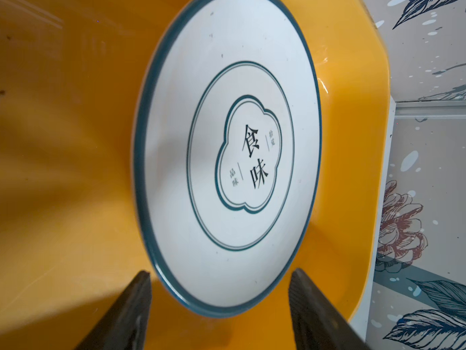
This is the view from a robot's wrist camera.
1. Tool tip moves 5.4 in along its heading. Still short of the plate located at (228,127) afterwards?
Nope
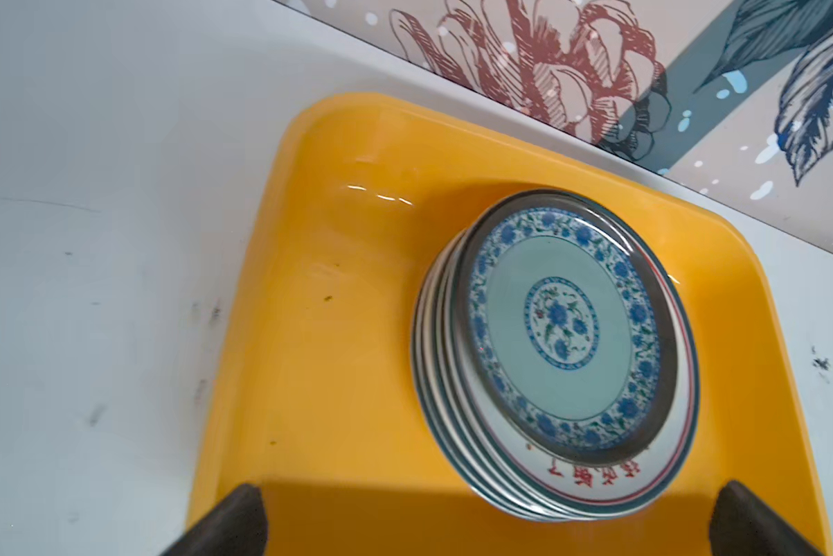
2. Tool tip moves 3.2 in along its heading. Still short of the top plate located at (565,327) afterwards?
Yep
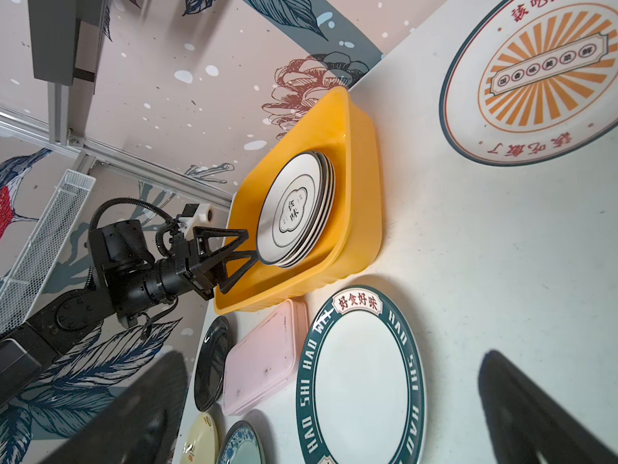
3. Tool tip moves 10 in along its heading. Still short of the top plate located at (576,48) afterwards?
Nope
